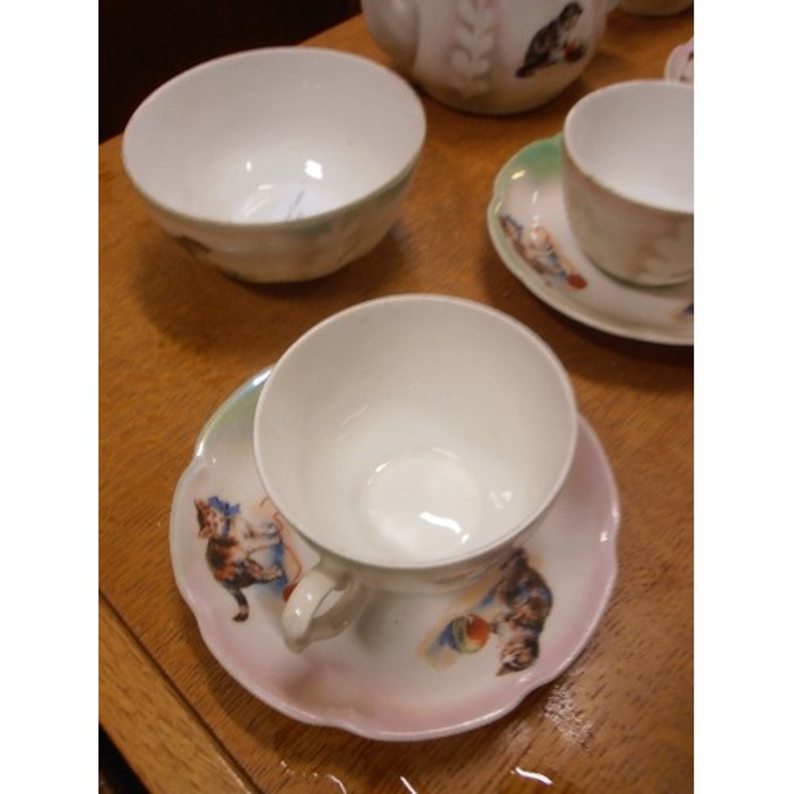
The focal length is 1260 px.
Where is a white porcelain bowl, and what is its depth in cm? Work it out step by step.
Position in the image: (278, 158)
Endpoints: (129, 173), (421, 145)
Size in the image = sqrt((421 - 129)^2 + (173 - 145)^2) = 293 px
Real size ≈ 9.2 cm
Depth = focal length * real size / size in the image = 1260 * 9.2 / 293 = 39.6 cm
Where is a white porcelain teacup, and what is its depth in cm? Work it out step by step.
Position in the image: (408, 450)
Endpoints: (285, 637), (523, 326)
Size in the image = sqrt((523 - 285)^2 + (637 - 326)^2) = 392 px
Real size ≈ 9.9 cm
Depth = focal length * real size / size in the image = 1260 * 9.9 / 392 = 31.8 cm
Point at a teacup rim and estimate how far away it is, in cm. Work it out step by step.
Position in the image: (459, 556)
Endpoints: (281, 512), (574, 391)
Size in the image = sqrt((574 - 281)^2 + (512 - 391)^2) = 317 px
Real size ≈ 6.6 cm
Depth = focal length * real size / size in the image = 1260 * 6.6 / 317 = 26.2 cm
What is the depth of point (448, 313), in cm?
32.0
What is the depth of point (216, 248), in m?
0.339
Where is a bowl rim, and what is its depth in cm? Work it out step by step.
Position in the image: (280, 223)
Endpoints: (124, 165), (426, 121)
Size in the image = sqrt((426 - 124)^2 + (165 - 121)^2) = 305 px
Real size ≈ 8.2 cm
Depth = focal length * real size / size in the image = 1260 * 8.2 / 305 = 33.9 cm
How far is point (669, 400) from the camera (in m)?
0.341
